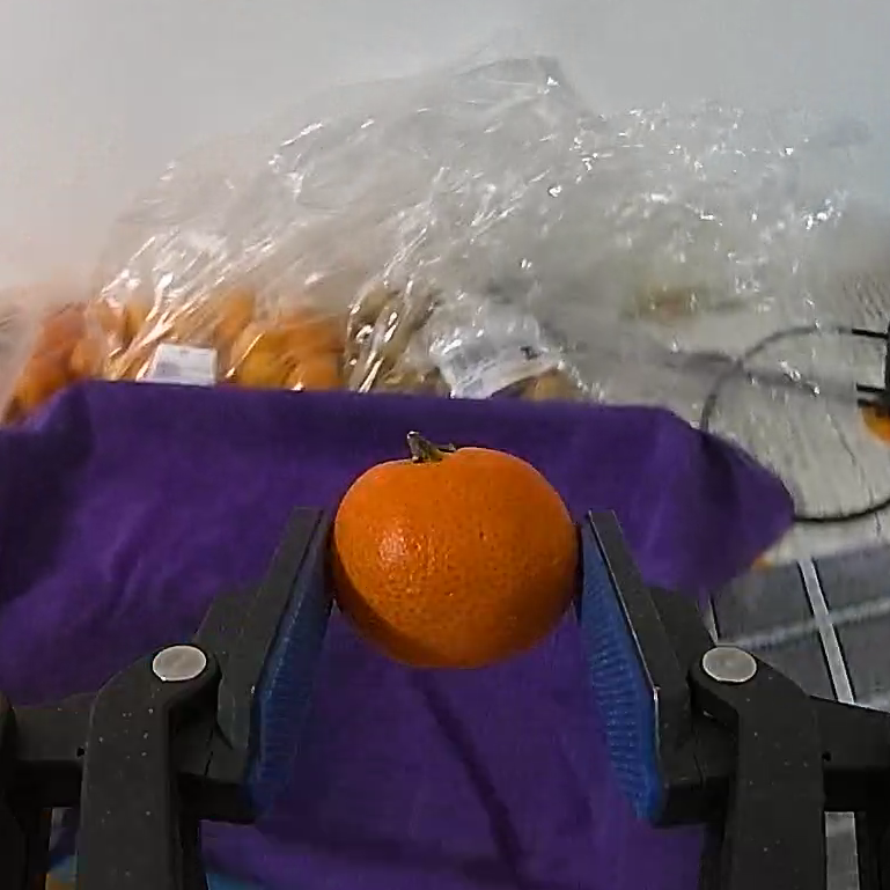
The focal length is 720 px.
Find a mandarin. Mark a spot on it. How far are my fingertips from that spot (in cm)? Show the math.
Where the fingertips would meet: at (461, 543), depth ≈ 12.9 cm
Mandarin: at (455, 556), depth ≈ 9.7 cm
Ahead = object depth - fingertip depth = 9.7 - 12.9 = -3.2 cm
Right of the fingertips ≈ -0.1 cm
Down from the fingertips ≈ -0.7 cm
Total distance = √(ahead² + right² + down²) = √((-3.2)² + (-0.1)² + (-0.7)²) = 3.3 cm
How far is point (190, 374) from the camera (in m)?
0.376
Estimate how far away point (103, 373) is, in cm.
40.5
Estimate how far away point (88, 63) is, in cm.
40.9
